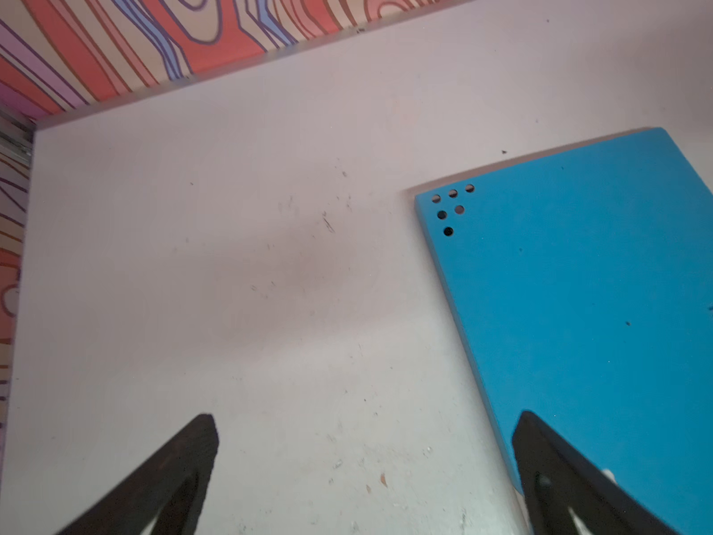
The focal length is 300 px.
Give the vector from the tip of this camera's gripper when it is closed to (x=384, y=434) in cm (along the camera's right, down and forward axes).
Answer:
(2.1, 6.8, 13.3)

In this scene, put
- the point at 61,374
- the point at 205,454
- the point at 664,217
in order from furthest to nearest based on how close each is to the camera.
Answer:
the point at 61,374 > the point at 664,217 > the point at 205,454

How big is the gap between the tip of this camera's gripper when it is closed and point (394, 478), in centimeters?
15.8

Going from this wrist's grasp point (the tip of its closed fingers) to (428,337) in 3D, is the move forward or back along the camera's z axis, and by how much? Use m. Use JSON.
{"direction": "forward", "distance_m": 0.150}

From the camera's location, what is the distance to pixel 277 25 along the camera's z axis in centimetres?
34.8

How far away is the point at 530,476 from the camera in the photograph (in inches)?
3.36

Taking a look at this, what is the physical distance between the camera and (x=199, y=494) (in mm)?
87

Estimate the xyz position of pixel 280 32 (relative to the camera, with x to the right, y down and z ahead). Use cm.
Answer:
(-9.2, -26.5, 35.7)

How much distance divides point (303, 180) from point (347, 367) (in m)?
0.173

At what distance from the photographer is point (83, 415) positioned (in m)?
0.256

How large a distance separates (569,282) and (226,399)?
11.35 inches

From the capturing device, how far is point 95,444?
24.8 centimetres

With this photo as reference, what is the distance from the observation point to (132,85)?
368 mm

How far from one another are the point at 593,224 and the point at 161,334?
0.381 metres

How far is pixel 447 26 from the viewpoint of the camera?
0.337m

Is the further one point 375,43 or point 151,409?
point 375,43

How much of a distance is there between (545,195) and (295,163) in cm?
23.4

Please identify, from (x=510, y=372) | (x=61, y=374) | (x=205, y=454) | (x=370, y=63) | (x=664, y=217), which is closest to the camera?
(x=205, y=454)

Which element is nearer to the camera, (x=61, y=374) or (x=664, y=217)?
(x=664, y=217)

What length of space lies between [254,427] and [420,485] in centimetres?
13.1

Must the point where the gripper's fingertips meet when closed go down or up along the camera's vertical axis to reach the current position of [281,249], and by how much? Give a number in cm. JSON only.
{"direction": "up", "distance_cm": 6.6}

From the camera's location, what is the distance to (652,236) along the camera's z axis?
240 mm

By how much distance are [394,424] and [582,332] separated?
155 mm

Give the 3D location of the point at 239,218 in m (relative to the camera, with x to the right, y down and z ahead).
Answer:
(-0.115, -0.046, 0.294)

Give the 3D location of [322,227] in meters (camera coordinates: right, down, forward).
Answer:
(-0.031, -0.036, 0.282)

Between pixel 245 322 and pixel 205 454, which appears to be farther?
pixel 245 322

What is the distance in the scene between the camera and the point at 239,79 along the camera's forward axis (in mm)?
345
